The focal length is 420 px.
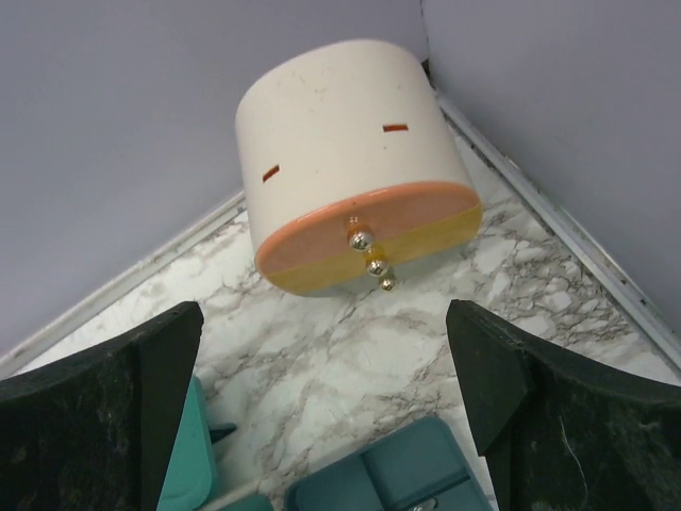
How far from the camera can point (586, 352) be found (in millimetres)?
480

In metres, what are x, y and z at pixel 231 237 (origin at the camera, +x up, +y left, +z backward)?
(0.030, 0.172, -0.648)

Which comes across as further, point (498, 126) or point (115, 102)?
point (498, 126)

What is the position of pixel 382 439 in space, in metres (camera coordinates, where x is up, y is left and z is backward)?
(-0.219, -0.048, -0.504)

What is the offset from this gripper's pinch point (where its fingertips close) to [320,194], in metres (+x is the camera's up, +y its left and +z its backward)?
(0.069, 0.011, -0.188)

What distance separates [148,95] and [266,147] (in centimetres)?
19.1

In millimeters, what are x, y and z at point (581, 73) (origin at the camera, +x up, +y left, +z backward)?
(170, -222, -384)

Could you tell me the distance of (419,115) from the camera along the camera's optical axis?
36.6 cm

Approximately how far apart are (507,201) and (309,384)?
357 millimetres

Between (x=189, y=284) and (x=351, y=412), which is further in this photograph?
(x=189, y=284)

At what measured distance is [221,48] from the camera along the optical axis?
468 mm

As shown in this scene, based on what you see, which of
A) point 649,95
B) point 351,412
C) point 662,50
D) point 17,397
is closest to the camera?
point 17,397

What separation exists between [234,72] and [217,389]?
1.365ft

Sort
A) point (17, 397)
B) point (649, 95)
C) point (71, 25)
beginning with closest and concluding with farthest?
point (17, 397), point (649, 95), point (71, 25)

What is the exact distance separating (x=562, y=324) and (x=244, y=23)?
502 millimetres

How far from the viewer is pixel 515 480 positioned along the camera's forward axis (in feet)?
0.312

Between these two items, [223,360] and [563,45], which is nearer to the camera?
[563,45]

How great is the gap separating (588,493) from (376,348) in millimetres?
477

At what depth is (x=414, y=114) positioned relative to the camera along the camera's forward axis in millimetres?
364

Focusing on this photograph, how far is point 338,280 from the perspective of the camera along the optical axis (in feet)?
1.526

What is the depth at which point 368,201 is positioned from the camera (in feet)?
1.078

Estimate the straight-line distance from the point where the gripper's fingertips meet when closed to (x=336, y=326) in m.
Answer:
0.422

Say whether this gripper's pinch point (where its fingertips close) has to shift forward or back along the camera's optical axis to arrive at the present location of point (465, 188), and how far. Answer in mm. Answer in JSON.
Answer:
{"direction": "forward", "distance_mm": 207}

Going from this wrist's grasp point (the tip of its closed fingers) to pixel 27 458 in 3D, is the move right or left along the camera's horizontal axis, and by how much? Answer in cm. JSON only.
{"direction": "left", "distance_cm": 4.3}

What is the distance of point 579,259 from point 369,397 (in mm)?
313

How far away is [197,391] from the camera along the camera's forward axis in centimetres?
49.5

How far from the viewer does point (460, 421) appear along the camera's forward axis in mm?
493
